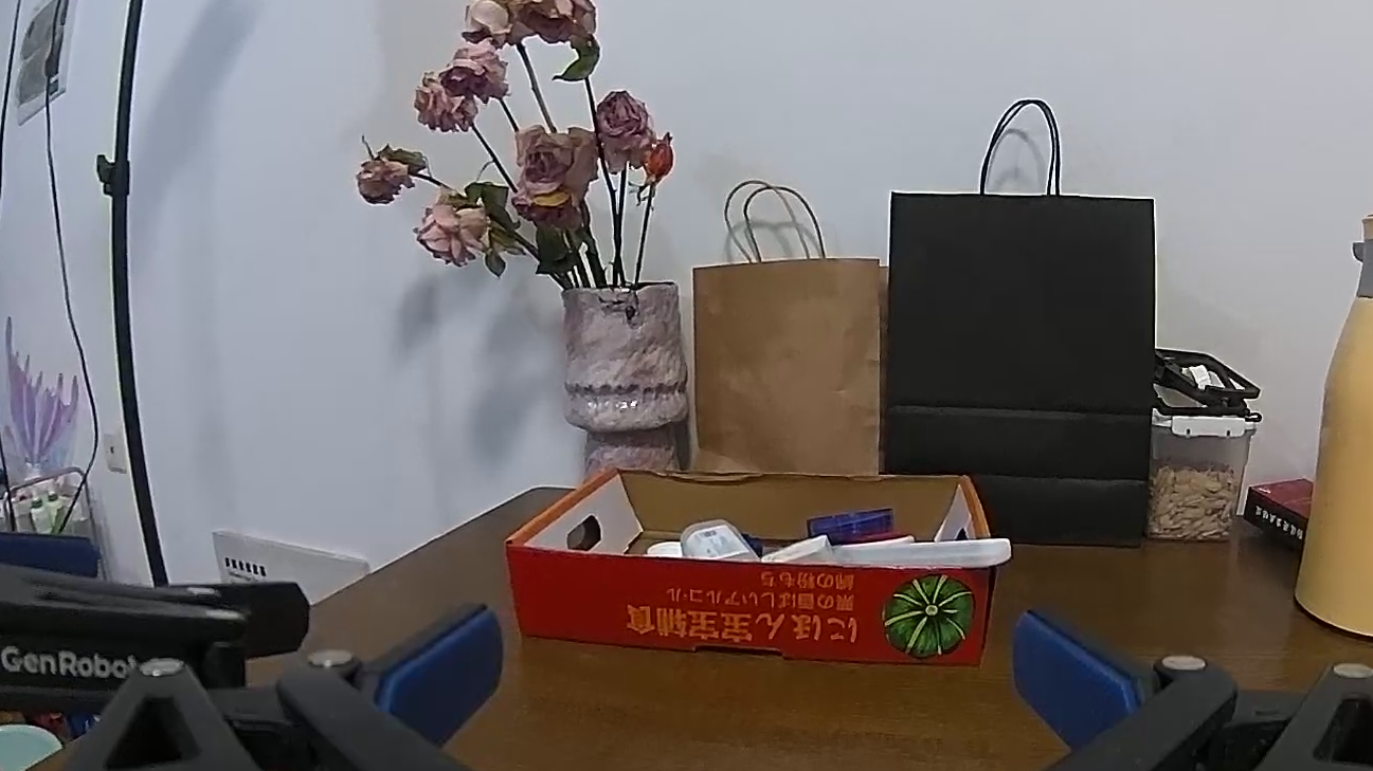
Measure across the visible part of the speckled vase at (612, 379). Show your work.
True size ≈ 12.8 cm
Opposite edges: (565, 383), (687, 375)
Apparent size = √((687 - 565)² + (383 - 375)²) = 122 px
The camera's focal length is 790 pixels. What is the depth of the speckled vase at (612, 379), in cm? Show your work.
Depth = focal length · true size / apparent size = 790 · 12.8 / 122 = 82.9 cm
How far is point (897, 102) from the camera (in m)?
0.79
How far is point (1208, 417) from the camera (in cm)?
65.4
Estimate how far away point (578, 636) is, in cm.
53.0
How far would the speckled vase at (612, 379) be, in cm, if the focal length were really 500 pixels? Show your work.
Depth = focal length · true size / apparent size = 500 · 12.8 / 122 = 52.5 cm
